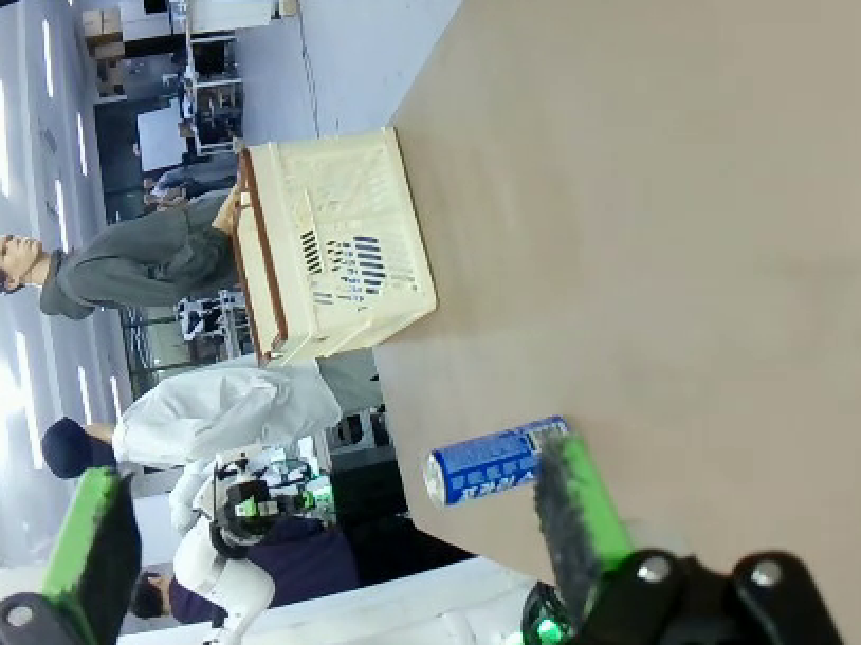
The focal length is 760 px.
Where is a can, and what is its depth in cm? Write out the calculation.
Location: (500, 466)
Endpoints: (490, 435), (506, 490)
Apparent size = sqrt((506 - 490)**2 + (490 - 435)**2) = 57 px
Physical size ~ 5.1 cm
Distance from the camera = focal length * physical size / apparent size = 760 * 5.1 / 57 = 68.0 cm
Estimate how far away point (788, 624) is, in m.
0.080
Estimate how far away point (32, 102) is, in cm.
486.2
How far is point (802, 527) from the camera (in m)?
0.366
